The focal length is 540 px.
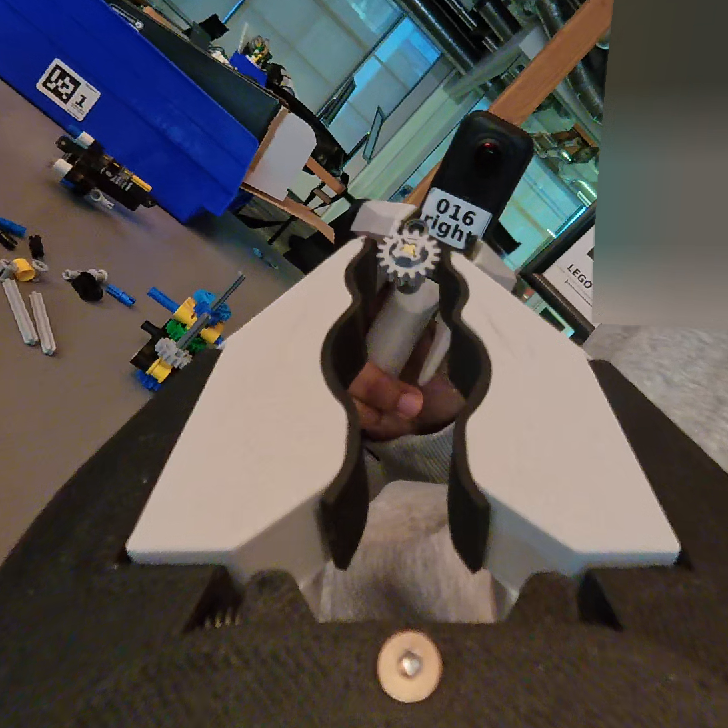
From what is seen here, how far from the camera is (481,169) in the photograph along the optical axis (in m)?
0.287

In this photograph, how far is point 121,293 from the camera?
1.007 feet

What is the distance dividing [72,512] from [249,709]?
0.037 meters

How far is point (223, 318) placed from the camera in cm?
29.3

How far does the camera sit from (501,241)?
413.0 centimetres

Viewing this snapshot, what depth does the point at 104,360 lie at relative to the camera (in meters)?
0.258

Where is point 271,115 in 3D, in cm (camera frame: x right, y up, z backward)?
(-8.6, 23.9, -49.1)

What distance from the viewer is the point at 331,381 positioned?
92 millimetres

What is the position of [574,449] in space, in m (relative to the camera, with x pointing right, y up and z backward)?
(0.030, -0.012, -0.076)

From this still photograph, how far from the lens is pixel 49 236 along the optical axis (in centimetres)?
30.8

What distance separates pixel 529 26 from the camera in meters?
3.938

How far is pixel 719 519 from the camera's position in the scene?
6.6cm

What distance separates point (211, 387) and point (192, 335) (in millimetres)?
179

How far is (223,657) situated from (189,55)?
0.535m

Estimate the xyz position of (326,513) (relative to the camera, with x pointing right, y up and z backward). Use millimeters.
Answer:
(-4, -18, -73)
